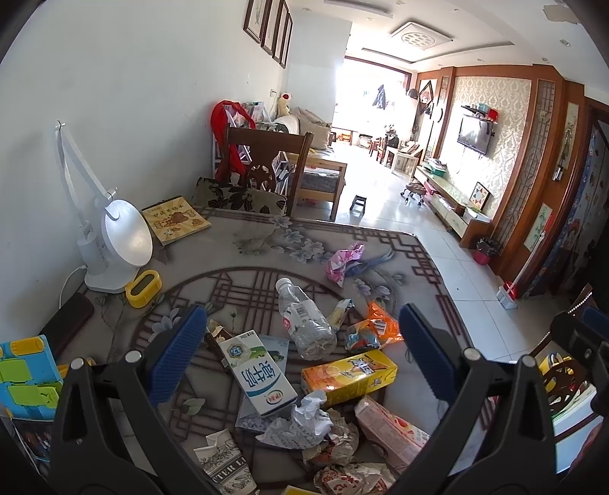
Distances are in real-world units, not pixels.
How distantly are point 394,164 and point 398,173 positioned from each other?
208mm

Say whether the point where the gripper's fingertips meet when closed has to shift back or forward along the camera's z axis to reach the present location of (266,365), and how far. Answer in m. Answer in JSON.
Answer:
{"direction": "forward", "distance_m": 0.121}

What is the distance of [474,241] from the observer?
2198 mm

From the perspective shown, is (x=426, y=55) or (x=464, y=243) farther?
(x=426, y=55)

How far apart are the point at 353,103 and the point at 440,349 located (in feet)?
18.699

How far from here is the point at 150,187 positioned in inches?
25.30

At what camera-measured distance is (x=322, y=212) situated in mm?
2392

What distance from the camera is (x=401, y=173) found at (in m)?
4.287

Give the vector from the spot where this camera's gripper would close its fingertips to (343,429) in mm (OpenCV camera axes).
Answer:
(49, 193, 78)

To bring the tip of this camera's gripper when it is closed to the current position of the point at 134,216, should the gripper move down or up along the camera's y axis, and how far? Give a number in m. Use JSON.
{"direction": "up", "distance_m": 0.087}

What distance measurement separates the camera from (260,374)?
0.241m

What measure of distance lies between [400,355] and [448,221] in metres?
2.808

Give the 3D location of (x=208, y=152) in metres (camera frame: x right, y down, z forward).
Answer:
(-0.474, -0.436, 1.055)

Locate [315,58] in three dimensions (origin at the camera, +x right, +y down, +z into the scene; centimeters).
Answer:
(19.0, -270.5, 274.3)

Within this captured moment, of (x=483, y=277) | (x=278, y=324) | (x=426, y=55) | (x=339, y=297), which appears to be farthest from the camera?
(x=426, y=55)

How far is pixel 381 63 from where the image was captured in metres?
4.130

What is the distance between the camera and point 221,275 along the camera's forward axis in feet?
1.543

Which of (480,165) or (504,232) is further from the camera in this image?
(480,165)

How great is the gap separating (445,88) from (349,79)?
2.244 meters

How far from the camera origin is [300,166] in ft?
3.147

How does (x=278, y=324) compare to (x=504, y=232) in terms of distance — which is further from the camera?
(x=504, y=232)

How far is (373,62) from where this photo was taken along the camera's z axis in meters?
4.136

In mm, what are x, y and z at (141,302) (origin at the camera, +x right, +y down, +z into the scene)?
(-305, 119, 352)

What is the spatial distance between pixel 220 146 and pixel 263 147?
226 millimetres

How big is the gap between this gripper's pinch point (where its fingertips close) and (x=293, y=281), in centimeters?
36.3

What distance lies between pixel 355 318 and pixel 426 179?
3.549m

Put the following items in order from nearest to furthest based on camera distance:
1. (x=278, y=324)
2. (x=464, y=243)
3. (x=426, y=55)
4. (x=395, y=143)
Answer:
(x=278, y=324), (x=464, y=243), (x=426, y=55), (x=395, y=143)
